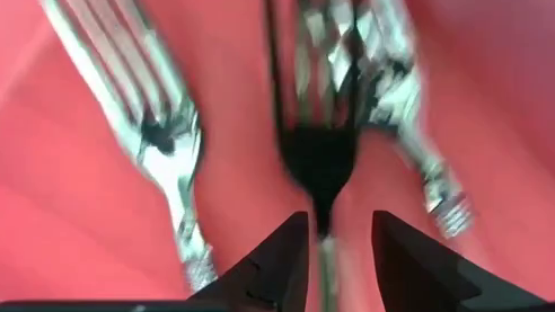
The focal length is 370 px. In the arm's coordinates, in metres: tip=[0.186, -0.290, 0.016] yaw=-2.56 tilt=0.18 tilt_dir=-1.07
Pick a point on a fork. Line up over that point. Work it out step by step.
Fork: at (150, 113)
Spot straight below the gripper: (342, 210)
Gap right in the picture ~ -0.058 m
Gap up in the picture ~ 0.032 m
Picture right, in the arm's axes = (cos(yaw), sin(yaw)) = (cos(-2.56), sin(-2.56)) = (-0.836, -0.549)
Picture up, in the arm's axes = (-sin(yaw), cos(yaw)) = (0.549, -0.836)
Move = gap right * picture right + gap up * picture up = -0.058 * (-0.836, -0.549) + 0.032 * (0.549, -0.836) = (0.066, 0.005) m
Target = tip + move = (0.186, -0.290) + (0.066, 0.005) = (0.252, -0.285) m
Distance to move = sqrt(0.066**2 + 0.005**2) = 0.066 m
Lined up already (within 0.02 m)? 0.066 >= 0.02, so no
